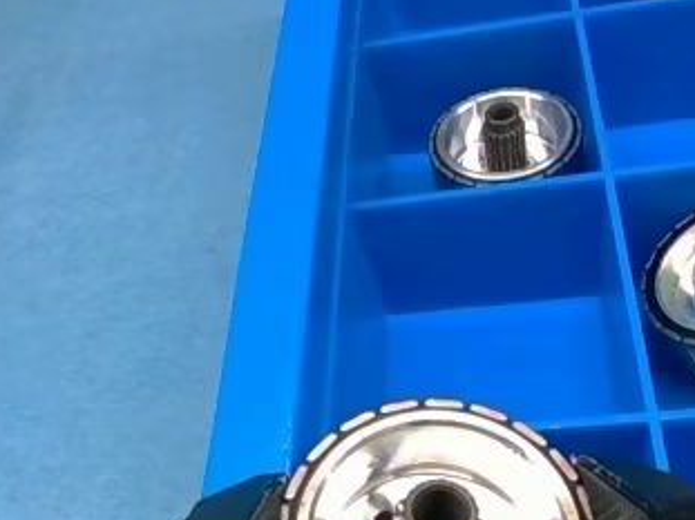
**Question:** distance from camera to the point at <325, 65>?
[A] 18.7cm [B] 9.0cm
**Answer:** [A] 18.7cm

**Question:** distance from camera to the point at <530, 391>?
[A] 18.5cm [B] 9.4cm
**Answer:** [A] 18.5cm

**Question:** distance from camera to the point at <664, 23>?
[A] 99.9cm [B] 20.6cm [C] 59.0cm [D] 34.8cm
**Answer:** [B] 20.6cm

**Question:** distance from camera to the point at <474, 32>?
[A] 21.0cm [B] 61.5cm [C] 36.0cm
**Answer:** [A] 21.0cm

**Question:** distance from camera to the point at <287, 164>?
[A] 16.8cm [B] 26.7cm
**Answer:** [A] 16.8cm

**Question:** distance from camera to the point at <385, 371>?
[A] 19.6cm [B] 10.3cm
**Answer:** [A] 19.6cm

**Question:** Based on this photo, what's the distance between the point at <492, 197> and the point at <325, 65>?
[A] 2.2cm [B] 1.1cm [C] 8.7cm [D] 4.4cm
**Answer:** [D] 4.4cm

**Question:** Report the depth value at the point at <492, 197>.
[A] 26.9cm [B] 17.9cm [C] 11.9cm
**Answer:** [B] 17.9cm

